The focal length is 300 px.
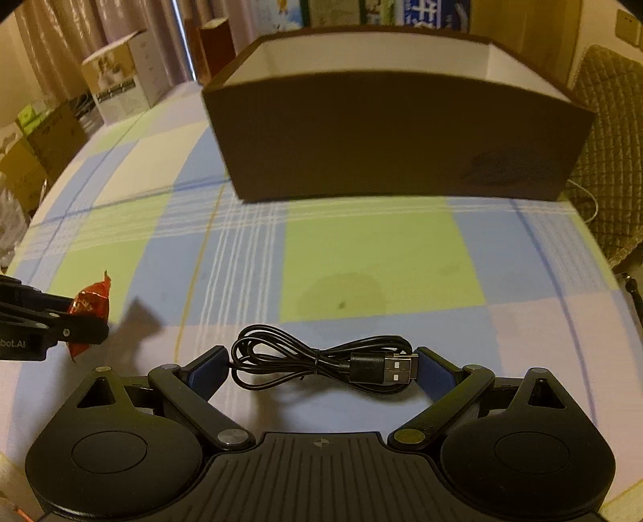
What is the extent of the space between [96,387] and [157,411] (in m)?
0.022

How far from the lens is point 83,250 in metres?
0.278

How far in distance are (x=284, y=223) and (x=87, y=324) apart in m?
0.180

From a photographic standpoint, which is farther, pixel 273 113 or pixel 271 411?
pixel 273 113

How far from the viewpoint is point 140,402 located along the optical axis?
7.7cm

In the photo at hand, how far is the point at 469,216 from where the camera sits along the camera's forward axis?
0.244 metres

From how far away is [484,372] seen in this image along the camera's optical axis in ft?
0.277

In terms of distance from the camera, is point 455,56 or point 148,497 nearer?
point 148,497

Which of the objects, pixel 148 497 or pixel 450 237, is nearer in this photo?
pixel 148 497

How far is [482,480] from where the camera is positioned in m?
0.040

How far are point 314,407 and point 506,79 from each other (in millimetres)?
449

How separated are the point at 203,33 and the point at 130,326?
0.526 metres

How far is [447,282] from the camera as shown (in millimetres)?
209

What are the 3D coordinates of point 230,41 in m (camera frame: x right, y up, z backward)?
(-0.175, 0.462, -0.432)

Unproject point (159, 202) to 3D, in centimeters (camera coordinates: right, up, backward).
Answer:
(-18.5, 8.7, -30.4)

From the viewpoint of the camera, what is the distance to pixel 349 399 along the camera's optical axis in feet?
0.557

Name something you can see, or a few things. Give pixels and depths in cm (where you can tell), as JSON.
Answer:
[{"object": "bundled cable", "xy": [321, 361]}, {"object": "brown box", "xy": [393, 133], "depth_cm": 20.9}]

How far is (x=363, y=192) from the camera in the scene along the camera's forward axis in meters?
0.264
